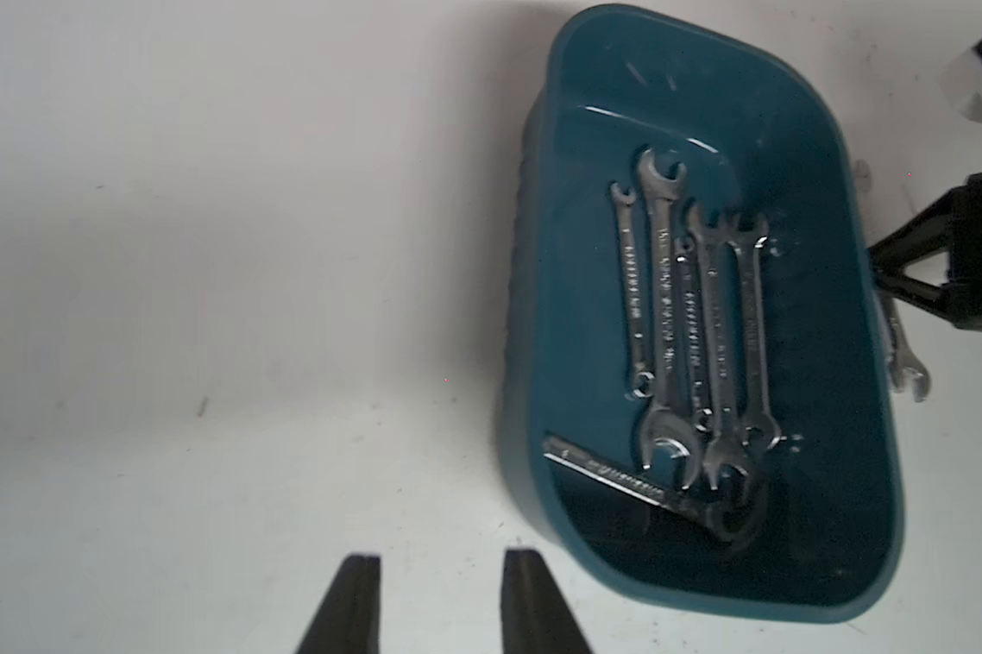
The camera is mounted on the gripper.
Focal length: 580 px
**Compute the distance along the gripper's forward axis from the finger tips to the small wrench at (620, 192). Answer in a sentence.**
In the pointing direction, the distance still to close between the jaws and the small wrench at (620, 192) is 0.239 m.

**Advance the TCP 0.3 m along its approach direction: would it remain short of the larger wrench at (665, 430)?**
no

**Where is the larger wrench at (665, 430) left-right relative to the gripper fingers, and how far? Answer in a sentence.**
Lining my fingers up with the larger wrench at (665, 430) takes a sideways move of 0.104 m right.

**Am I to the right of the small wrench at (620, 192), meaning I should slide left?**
no

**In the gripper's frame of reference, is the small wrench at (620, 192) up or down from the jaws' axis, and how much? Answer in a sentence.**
The gripper's vertical error to the small wrench at (620, 192), expressed in its own frame, is 0.033 m down.

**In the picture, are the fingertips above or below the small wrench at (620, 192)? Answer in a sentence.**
The fingertips appear below the small wrench at (620, 192) in the picture.

